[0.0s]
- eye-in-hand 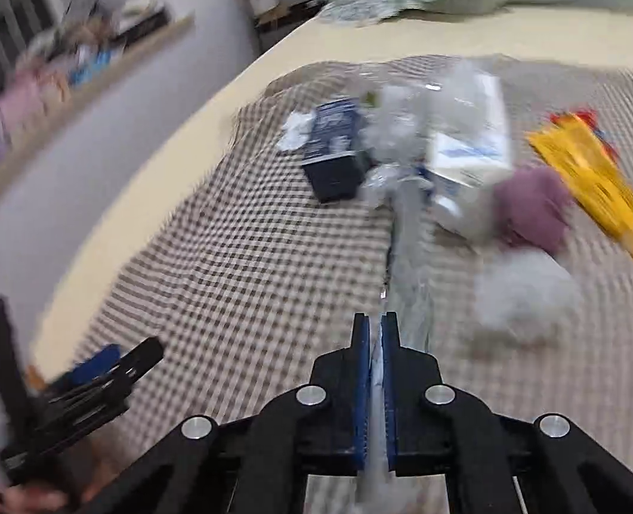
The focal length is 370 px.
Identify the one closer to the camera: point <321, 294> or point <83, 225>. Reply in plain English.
It's point <321, 294>.
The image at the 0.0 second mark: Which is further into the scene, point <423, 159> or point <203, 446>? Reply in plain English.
Point <423, 159> is the more distant one.
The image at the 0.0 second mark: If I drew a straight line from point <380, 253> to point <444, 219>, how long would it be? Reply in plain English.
Looks like 7.0cm.
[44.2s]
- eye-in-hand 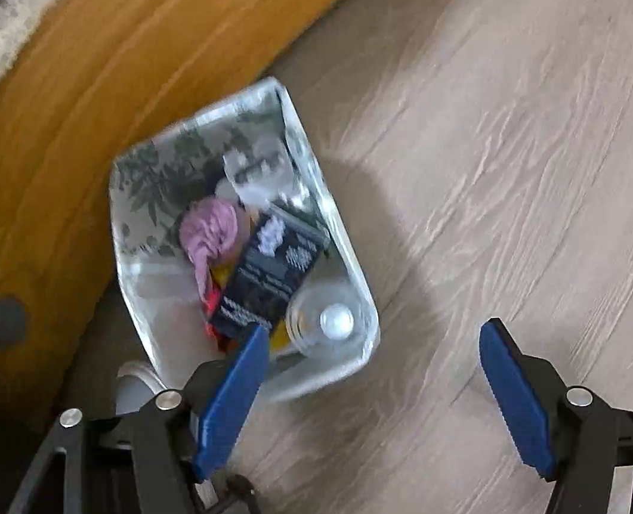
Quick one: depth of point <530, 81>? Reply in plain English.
About 44.6cm from the camera.
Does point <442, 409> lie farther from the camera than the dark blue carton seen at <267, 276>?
Yes.
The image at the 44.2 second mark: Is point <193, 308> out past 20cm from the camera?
Yes.
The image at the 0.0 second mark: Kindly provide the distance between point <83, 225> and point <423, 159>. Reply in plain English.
Best guess: 122.6cm.
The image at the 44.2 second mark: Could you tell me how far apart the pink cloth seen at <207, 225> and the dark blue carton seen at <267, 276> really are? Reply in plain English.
It comes to 12.6cm.
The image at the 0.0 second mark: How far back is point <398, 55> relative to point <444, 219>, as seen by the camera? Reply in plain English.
Point <398, 55> is 38.8cm farther back.
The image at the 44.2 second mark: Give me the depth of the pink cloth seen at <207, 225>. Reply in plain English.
Estimated at 38.4cm.
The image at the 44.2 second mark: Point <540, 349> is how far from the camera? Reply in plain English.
Its depth is about 40.0cm.
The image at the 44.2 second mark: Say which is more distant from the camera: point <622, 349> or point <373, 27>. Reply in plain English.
My answer is point <373, 27>.
